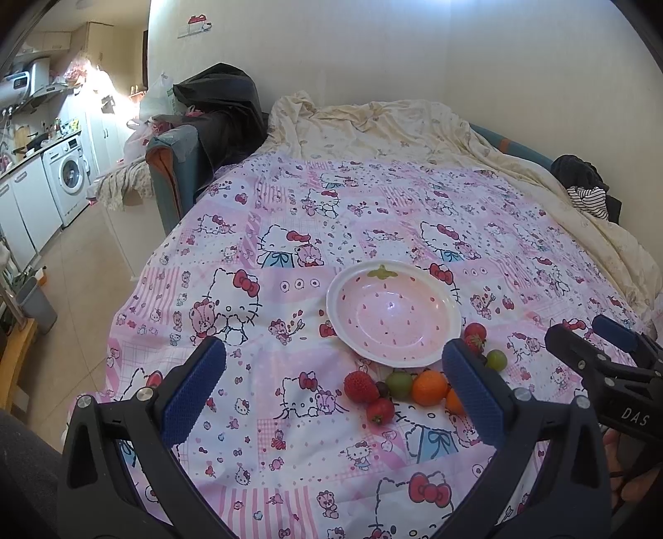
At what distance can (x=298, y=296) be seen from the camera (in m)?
0.367

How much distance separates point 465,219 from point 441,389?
1.576 feet

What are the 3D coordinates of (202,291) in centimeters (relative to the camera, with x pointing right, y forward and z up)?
(-18.8, 33.1, -3.6)

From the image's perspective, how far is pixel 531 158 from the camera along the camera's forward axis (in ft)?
2.845

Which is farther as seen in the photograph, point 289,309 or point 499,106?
point 499,106

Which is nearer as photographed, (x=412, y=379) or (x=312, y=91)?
(x=412, y=379)

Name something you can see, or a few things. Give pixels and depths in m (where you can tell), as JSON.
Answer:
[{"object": "washing machine", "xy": [68, 176]}, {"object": "tiled floor", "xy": [83, 298]}, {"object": "bowl", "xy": [393, 317], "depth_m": 0.366}]

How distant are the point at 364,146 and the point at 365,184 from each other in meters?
0.479

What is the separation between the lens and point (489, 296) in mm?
386

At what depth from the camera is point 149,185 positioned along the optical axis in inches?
23.49

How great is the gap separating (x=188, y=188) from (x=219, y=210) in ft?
0.426

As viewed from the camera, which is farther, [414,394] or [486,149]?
[486,149]

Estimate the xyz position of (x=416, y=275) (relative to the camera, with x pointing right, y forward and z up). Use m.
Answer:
(0.140, 0.414, -0.016)

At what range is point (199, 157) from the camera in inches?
21.01

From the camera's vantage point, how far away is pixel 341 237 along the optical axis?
19.35 inches

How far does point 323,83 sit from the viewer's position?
1295 millimetres

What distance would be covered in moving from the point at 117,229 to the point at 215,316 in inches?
29.83

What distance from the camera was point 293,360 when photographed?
0.277 metres
